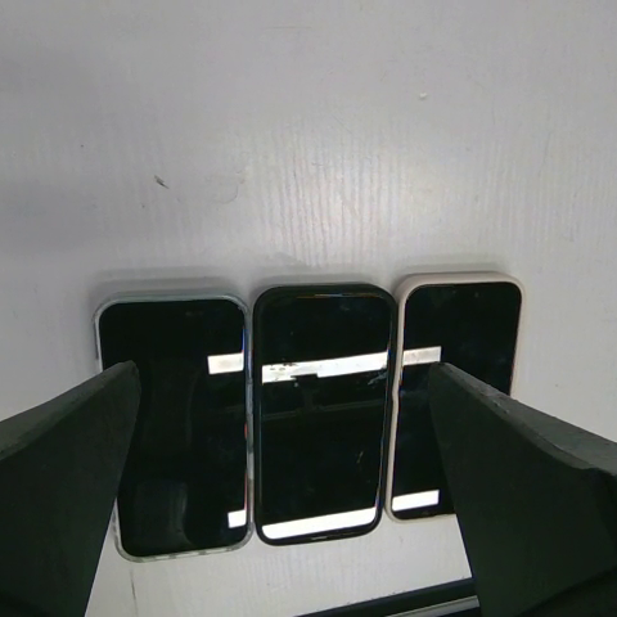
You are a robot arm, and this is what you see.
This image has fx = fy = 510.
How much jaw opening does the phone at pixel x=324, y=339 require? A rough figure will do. 8 centimetres
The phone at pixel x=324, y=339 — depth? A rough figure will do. 26 centimetres
